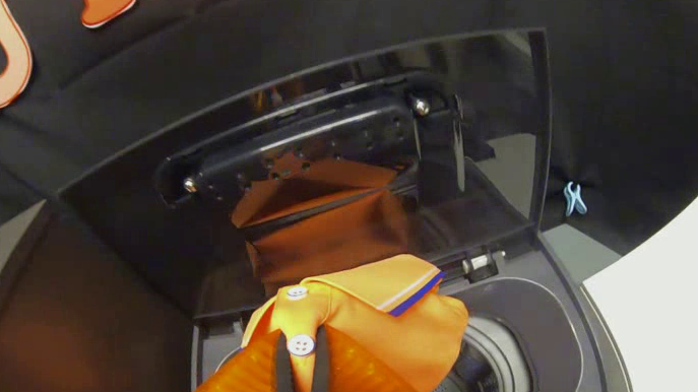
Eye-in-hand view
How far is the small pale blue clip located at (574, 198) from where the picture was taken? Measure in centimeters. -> 102.8
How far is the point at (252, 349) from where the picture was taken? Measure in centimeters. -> 11.6
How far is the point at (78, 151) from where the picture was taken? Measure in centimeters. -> 56.3
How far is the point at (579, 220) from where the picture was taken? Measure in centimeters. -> 105.8
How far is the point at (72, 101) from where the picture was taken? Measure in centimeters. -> 47.9
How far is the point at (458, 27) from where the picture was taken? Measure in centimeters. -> 59.1
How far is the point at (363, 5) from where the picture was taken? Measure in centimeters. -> 52.5
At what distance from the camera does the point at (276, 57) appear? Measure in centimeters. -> 56.2
